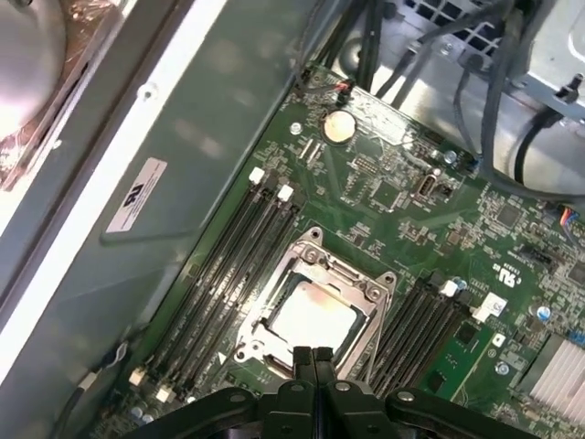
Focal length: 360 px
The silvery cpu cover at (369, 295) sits 22.7 centimetres from the camera.
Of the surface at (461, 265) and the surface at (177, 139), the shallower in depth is the surface at (177, 139).
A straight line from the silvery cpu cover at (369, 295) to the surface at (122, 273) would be 14.3 centimetres long.
